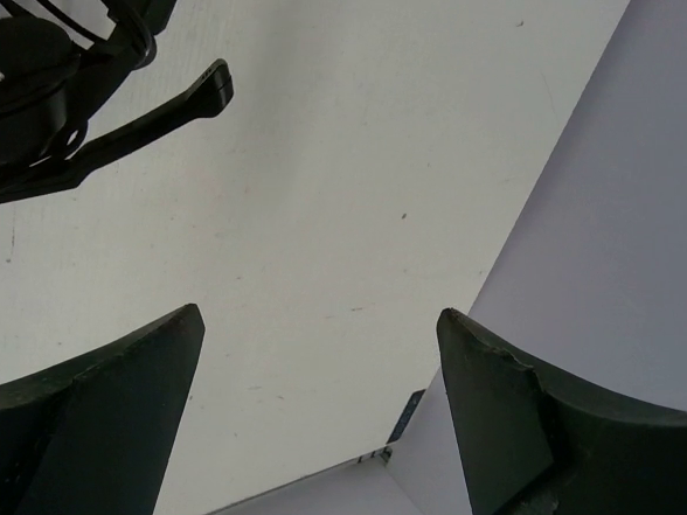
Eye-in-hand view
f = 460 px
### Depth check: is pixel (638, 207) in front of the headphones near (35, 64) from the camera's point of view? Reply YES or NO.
NO

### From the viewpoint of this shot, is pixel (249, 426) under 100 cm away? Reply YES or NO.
YES

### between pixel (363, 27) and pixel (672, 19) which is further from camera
Probably pixel (672, 19).

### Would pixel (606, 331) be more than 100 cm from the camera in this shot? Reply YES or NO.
NO

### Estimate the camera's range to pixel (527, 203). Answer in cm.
60.4 cm from the camera.

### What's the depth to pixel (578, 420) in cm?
Roughly 6.5 cm from the viewpoint.

